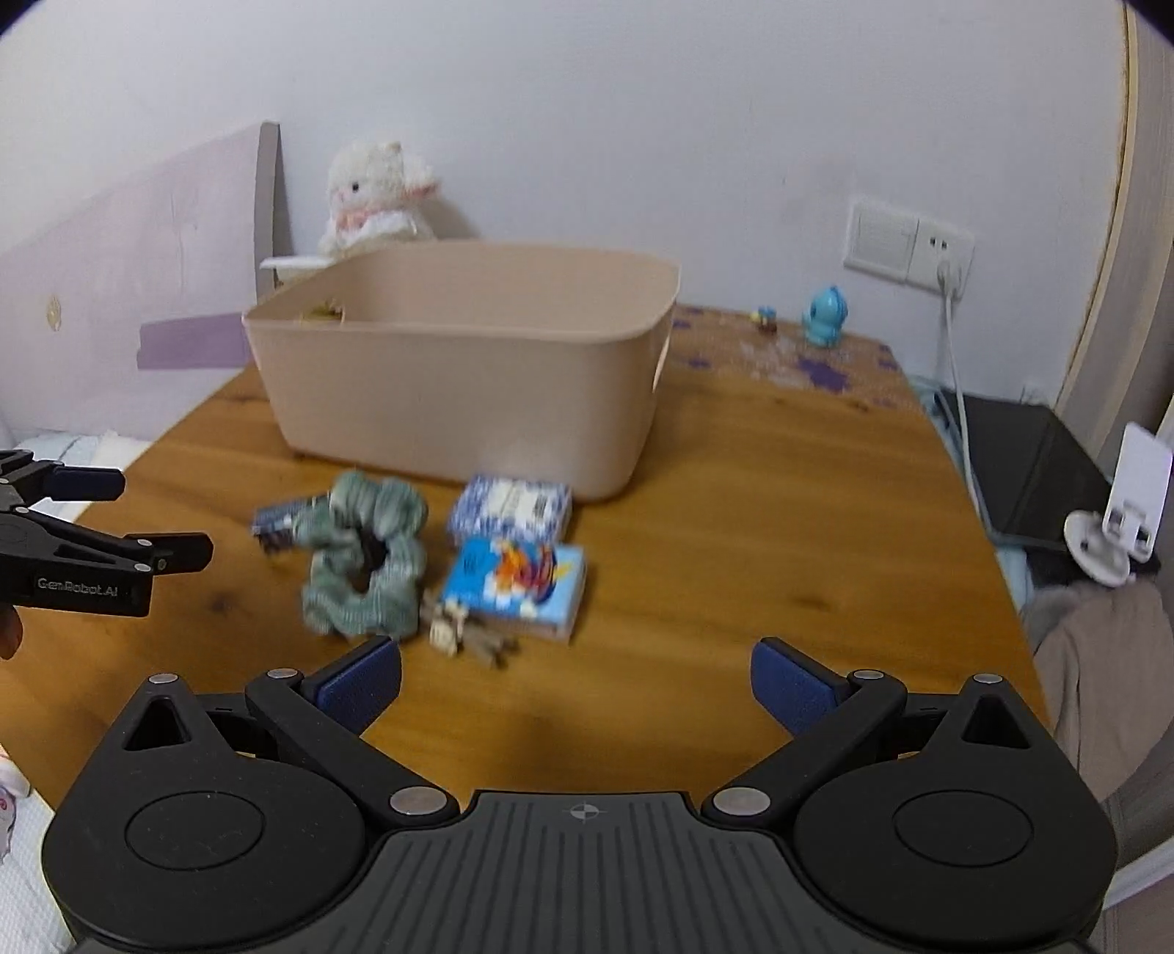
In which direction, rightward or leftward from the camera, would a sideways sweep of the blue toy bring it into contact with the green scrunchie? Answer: leftward
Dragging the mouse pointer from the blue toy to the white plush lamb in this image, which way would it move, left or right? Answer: left
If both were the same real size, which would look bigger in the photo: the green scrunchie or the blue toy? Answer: the green scrunchie
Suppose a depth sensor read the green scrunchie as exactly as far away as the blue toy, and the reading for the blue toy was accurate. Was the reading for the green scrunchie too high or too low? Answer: too high
